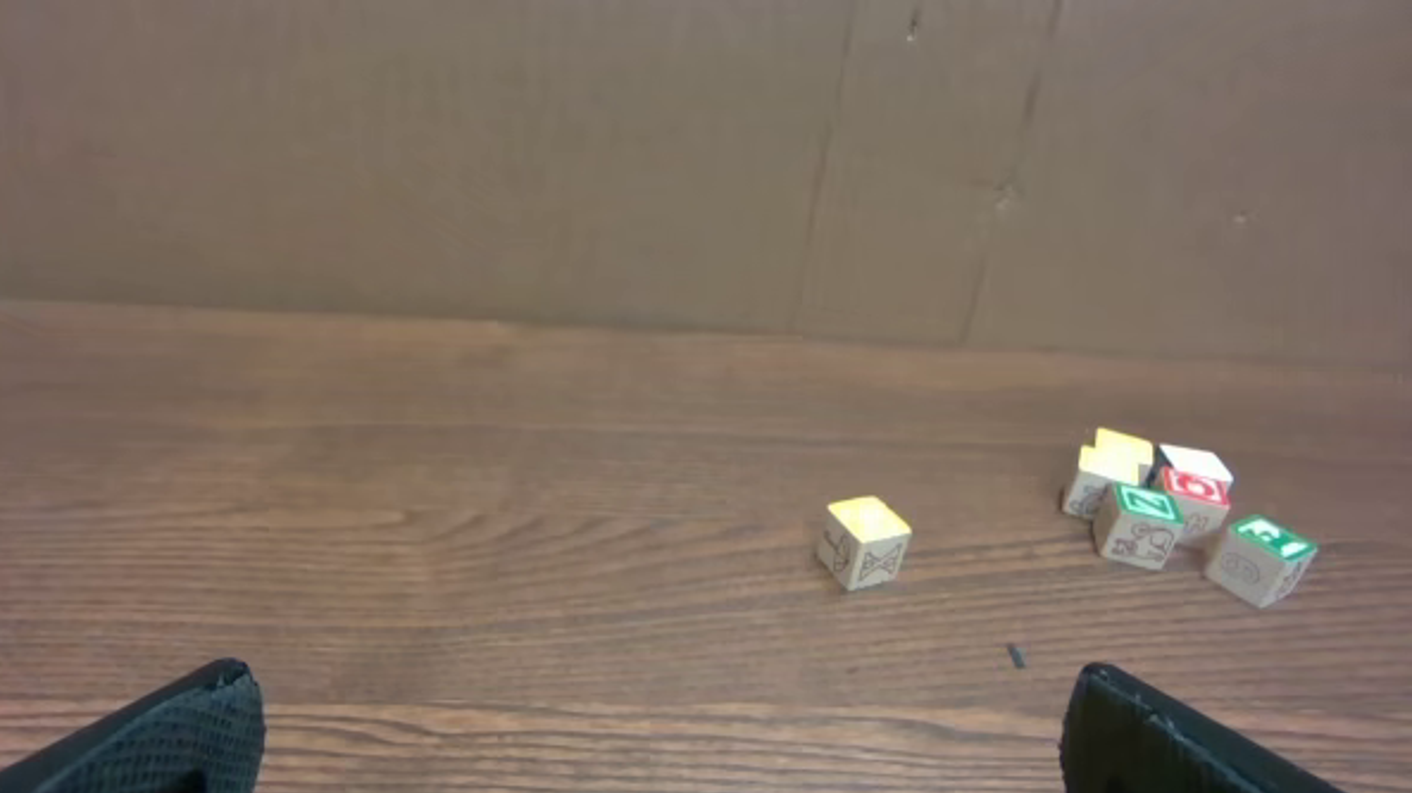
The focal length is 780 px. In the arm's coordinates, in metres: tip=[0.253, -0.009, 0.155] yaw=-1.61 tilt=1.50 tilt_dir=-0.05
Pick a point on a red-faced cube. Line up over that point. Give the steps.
Red-faced cube: at (1198, 491)
Going straight down, the gripper lands: below the image
Offset right in the image ≈ 0.306 m
Offset up in the image ≈ 0.276 m
Image right, in the arm's axes = (cos(yaw), sin(yaw)) = (cos(-1.61), sin(-1.61)) = (-0.039, -0.999)
Image up, in the arm's axes = (-sin(yaw), cos(yaw)) = (0.999, -0.039)
Move = offset right × image right + offset up × image up = 0.306 × (-0.039, -0.999) + 0.276 × (0.999, -0.039) = (0.264, -0.316) m
New position = tip + move = (0.253, -0.009) + (0.264, -0.316) = (0.517, -0.325) m
Distance to move = √(0.264² + (-0.316)²) = 0.412 m
Already lined up (within 0.02 m)? 0.412 ≥ 0.02, so no
